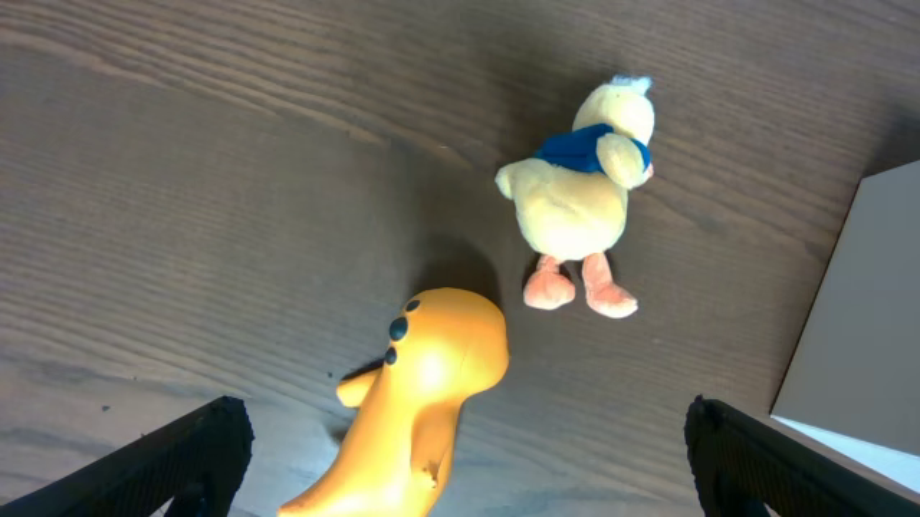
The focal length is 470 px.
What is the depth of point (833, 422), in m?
0.264
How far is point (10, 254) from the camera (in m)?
0.293
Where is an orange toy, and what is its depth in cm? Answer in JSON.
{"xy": [446, 359], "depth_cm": 24.0}
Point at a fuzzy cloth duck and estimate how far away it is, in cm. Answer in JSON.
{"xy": [567, 185], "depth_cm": 25.5}
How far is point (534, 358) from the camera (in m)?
0.305
